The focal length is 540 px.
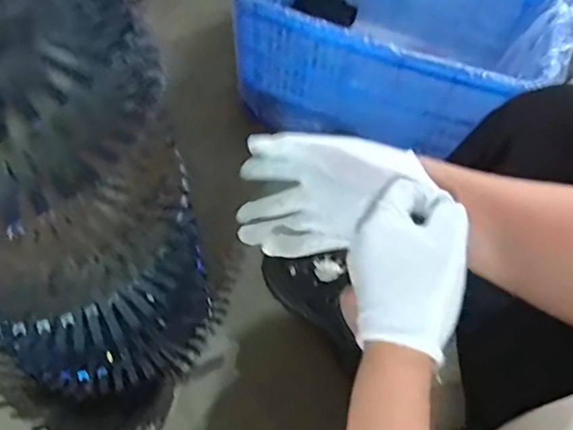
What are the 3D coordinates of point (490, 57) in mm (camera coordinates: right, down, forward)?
(413, -319, 1096)

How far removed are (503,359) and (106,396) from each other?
433mm

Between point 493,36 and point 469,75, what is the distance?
14.63 inches

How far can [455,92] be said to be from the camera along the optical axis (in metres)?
0.784

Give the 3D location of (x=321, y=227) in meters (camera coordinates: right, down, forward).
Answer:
(0.030, 0.011, 0.464)

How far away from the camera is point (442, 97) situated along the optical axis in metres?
0.801

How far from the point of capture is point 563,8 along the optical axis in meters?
0.820

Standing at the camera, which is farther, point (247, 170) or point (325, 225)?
point (247, 170)

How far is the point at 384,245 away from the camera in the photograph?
343mm

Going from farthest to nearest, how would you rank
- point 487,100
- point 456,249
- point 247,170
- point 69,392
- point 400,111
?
1. point 400,111
2. point 487,100
3. point 69,392
4. point 247,170
5. point 456,249

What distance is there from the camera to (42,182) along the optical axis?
1.443ft

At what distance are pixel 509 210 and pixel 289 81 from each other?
579mm

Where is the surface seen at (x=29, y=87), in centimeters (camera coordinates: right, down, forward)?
(-17.5, -8.7, 36.8)

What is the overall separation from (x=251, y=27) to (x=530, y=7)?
516mm

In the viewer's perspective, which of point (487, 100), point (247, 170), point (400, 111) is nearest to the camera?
point (247, 170)

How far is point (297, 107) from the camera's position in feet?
3.027

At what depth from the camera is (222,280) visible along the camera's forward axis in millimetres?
830

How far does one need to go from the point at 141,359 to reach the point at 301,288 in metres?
0.250

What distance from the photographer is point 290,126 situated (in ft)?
3.132

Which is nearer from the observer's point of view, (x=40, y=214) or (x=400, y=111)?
(x=40, y=214)

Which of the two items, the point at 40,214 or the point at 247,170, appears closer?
the point at 40,214

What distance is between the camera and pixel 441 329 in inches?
12.74

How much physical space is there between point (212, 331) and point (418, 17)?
2.427 feet
